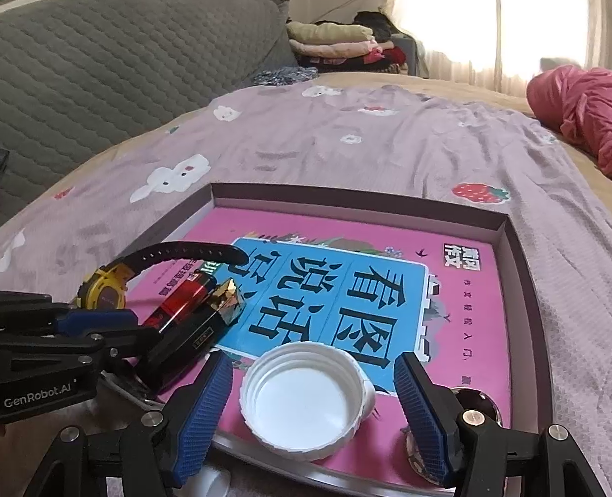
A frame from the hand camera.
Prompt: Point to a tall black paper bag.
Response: not found

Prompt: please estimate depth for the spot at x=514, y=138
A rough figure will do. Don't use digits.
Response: forty-nine centimetres

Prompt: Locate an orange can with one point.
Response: no orange can in view

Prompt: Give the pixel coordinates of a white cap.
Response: x=304, y=401

